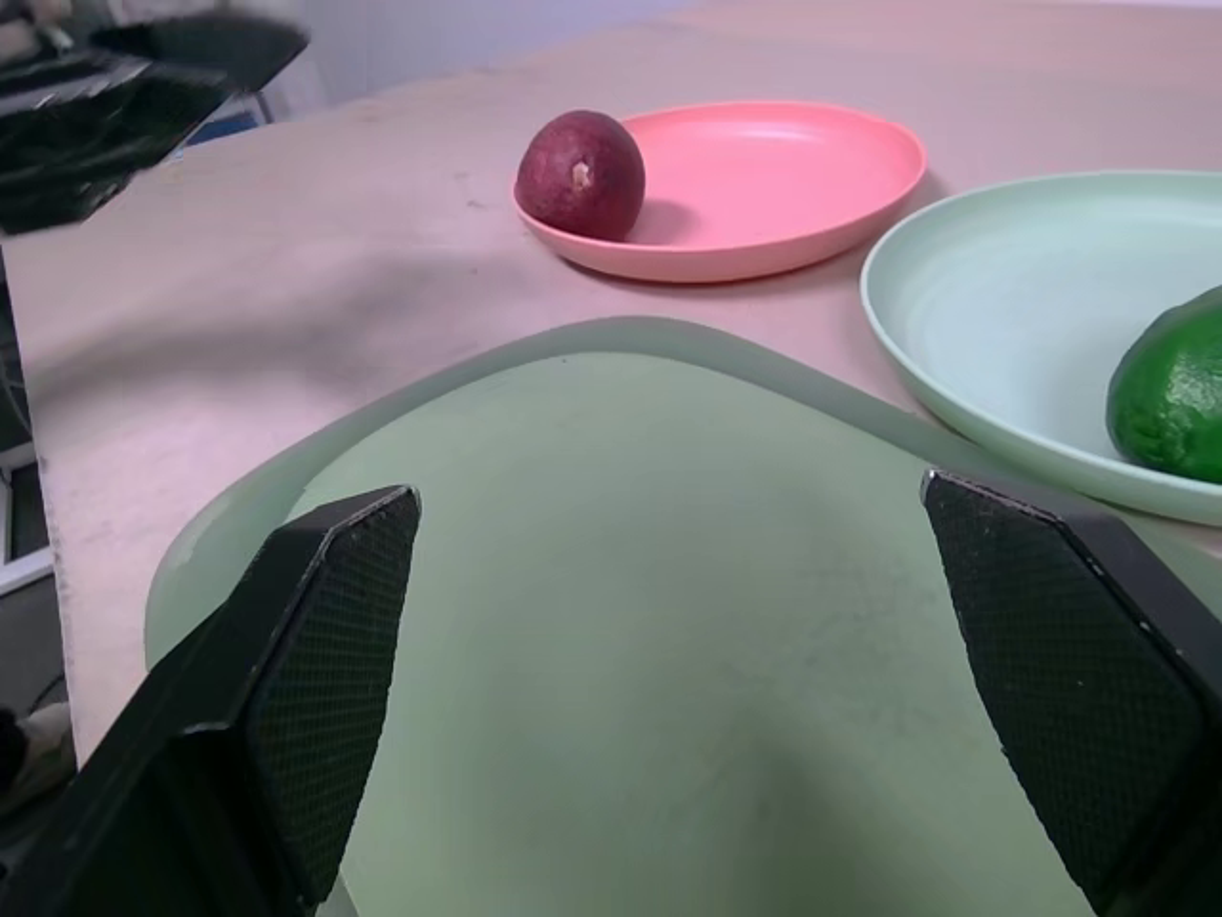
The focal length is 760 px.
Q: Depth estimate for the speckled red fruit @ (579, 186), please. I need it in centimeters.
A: about 32.6 cm
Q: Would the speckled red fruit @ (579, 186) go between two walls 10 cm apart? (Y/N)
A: Y
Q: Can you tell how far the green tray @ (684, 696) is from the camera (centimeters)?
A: about 16.7 cm
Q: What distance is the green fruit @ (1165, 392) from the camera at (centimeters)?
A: about 17.8 cm
